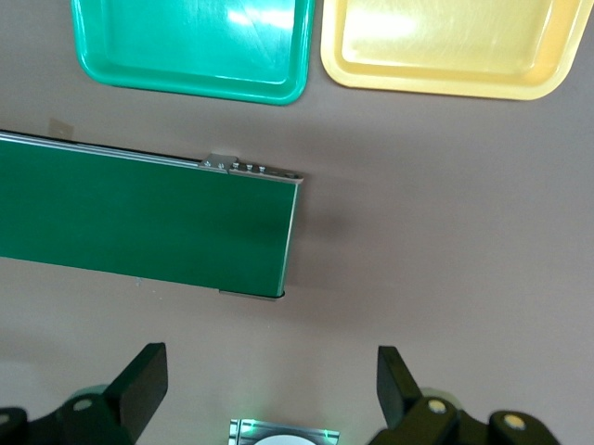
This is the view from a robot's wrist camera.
(1) What forward advance puts the fingertips level with the yellow tray at 484,48, in cm?
Solution: 25.6
(2) How far does the yellow tray at 484,48 sit to either side of the jaws, in cm? Count right as positive.
Solution: 21.8
(3) Compute the up-down displacement of the yellow tray at 484,48 from the gripper's pointing axis in the end effector's frame. Report lengths in cm. Positive means down.
Solution: -22.6
